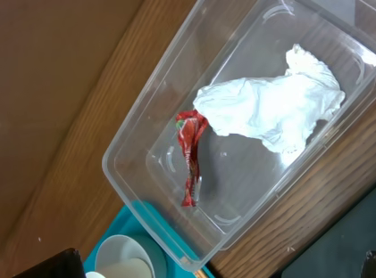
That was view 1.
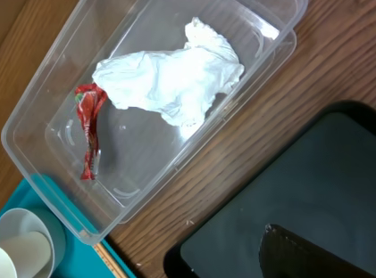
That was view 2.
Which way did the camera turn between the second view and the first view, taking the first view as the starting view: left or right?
Right

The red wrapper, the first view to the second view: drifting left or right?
Left

